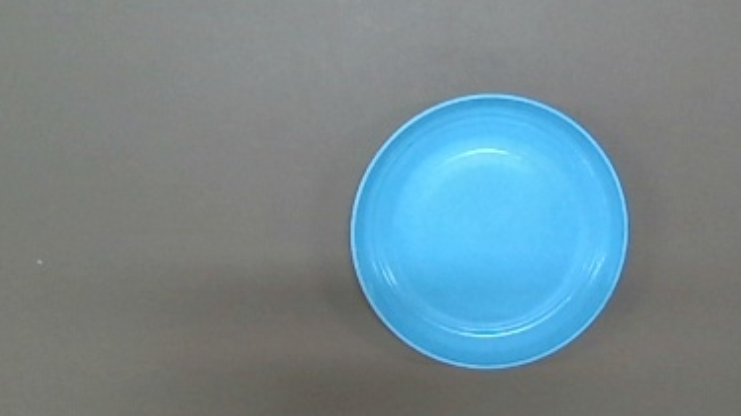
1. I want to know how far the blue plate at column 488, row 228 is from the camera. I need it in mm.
It's roughly 563 mm from the lens.
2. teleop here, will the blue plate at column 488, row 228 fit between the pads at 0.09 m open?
no
